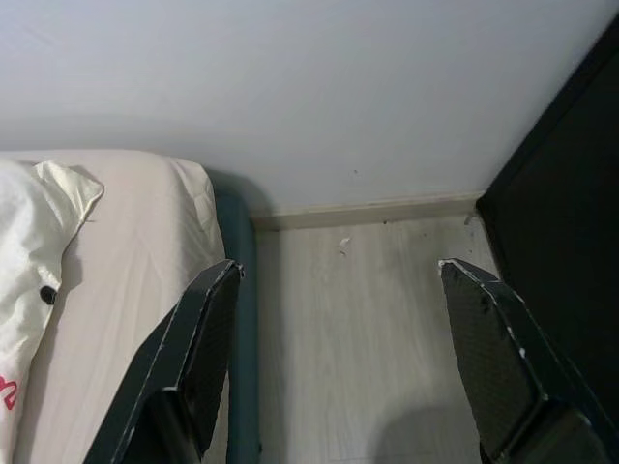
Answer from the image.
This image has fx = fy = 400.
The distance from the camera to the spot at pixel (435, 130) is 62.8 cm.
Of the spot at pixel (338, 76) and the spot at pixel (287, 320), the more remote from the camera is the spot at pixel (287, 320).
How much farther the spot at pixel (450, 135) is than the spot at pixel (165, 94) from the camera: 13.2 cm.
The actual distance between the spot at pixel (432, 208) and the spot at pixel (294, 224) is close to 29.8 cm.
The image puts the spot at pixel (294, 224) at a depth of 86.2 cm.
